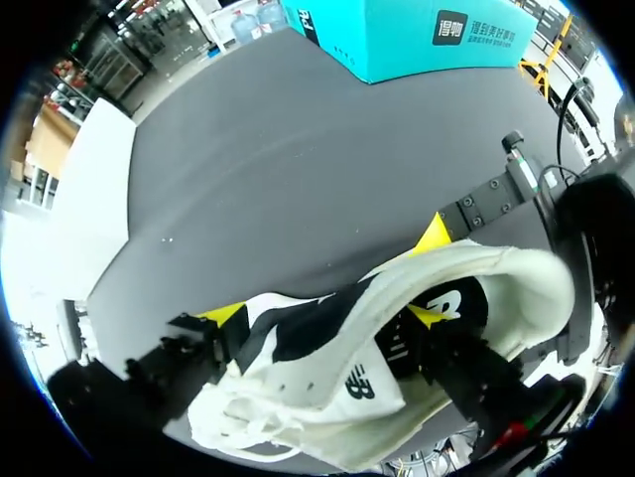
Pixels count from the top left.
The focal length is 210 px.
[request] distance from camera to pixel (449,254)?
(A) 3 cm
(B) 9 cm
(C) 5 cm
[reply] B
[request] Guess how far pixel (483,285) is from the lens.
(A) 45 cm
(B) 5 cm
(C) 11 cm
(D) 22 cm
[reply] C
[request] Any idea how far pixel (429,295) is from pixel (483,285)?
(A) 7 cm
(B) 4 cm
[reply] B
